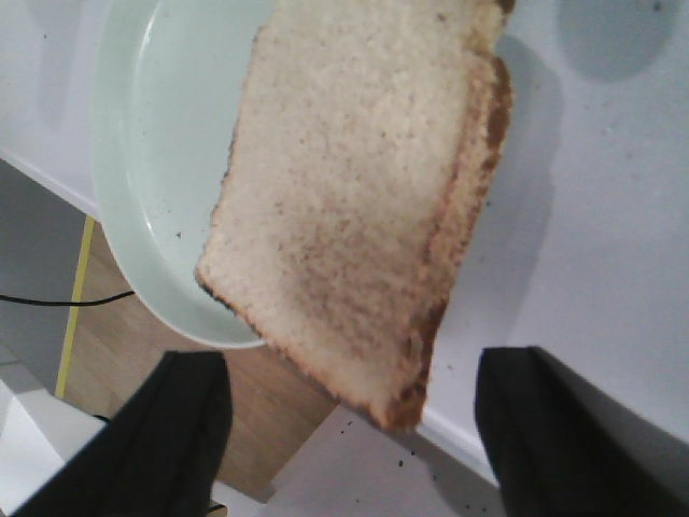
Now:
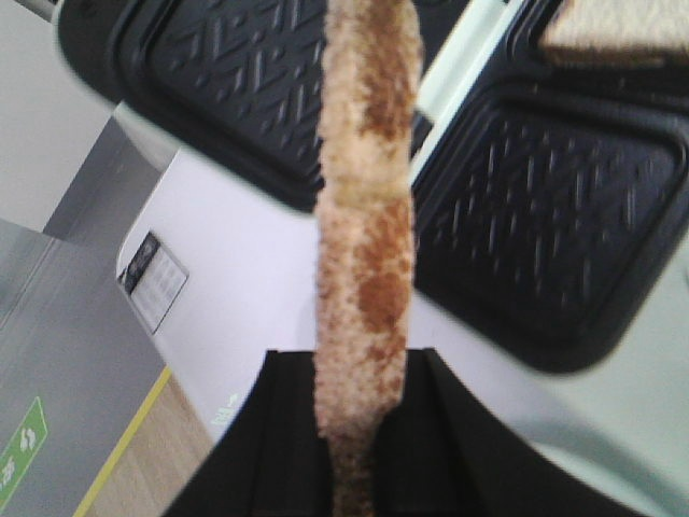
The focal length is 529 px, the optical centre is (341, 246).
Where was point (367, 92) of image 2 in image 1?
moved
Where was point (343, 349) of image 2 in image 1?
moved
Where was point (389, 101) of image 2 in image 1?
moved
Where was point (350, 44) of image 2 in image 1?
moved
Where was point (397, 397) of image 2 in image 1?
moved
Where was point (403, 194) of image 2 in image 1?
moved
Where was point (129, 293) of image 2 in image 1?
out of view
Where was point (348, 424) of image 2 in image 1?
moved
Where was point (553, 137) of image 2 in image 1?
out of view
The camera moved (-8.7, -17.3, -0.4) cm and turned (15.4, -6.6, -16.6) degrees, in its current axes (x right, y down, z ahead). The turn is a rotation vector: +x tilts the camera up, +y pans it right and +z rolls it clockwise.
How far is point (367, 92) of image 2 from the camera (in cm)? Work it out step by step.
Same point in image 1: it moved, so can't triangulate
Depth ≈ 7.6 cm
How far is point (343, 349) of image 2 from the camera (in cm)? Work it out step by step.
Same point in image 1: it moved, so can't triangulate
Depth ≈ 8.6 cm
